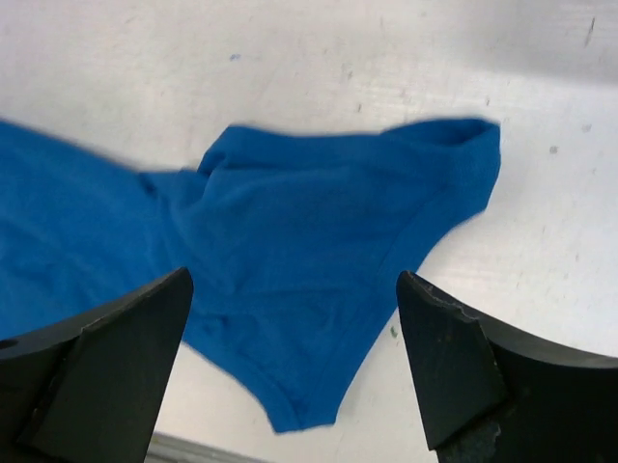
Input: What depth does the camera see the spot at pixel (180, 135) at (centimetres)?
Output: about 28.8 cm
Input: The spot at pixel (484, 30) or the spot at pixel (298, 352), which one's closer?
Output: the spot at pixel (484, 30)
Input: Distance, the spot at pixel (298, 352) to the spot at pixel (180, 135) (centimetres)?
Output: about 18.9 cm
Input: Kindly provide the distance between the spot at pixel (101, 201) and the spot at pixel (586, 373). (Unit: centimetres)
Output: about 31.7 cm
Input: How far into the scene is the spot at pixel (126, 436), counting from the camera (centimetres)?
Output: about 9.3 cm
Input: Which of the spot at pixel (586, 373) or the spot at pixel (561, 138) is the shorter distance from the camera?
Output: the spot at pixel (586, 373)
